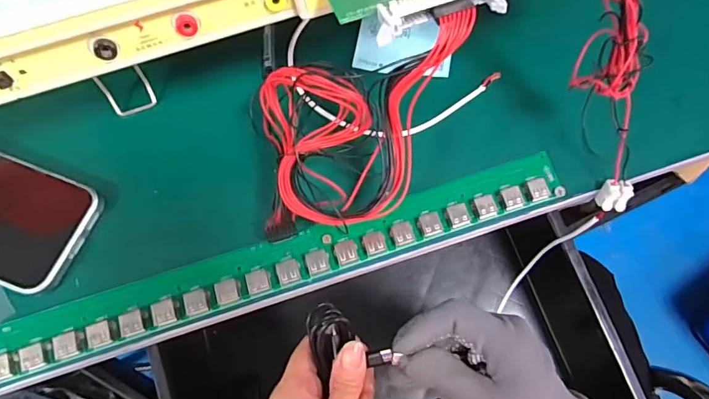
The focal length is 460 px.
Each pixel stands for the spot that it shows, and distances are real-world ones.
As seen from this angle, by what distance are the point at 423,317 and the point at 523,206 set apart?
0.347ft

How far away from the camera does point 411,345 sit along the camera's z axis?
284mm

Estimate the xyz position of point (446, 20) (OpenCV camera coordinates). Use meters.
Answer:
(0.046, -0.088, 0.227)

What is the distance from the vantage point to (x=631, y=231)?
108.2 centimetres

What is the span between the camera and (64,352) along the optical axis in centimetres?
30.2

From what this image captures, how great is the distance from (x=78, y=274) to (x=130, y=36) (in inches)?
6.55

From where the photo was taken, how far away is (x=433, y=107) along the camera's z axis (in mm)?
349

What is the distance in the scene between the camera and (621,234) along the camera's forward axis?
1.10 m

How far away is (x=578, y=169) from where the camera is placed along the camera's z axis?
324 mm

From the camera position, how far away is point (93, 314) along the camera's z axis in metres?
0.32

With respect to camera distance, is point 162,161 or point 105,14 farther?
point 162,161

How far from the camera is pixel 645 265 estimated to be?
3.484ft

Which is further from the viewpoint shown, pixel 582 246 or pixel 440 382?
pixel 582 246

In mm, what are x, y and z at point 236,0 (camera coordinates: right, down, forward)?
(-63, -108, 262)

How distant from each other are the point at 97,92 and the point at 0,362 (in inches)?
7.42

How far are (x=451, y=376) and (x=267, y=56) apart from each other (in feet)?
0.88

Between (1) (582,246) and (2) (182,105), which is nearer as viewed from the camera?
(2) (182,105)

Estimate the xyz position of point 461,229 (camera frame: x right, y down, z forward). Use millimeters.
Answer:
(75, 21, 313)

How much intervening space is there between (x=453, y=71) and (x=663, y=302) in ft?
3.40

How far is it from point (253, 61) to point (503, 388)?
30.1 centimetres

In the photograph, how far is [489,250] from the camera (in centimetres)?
49.5

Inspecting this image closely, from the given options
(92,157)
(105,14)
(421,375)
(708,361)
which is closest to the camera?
(105,14)

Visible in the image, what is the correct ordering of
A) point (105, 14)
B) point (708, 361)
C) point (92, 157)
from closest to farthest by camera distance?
point (105, 14)
point (92, 157)
point (708, 361)
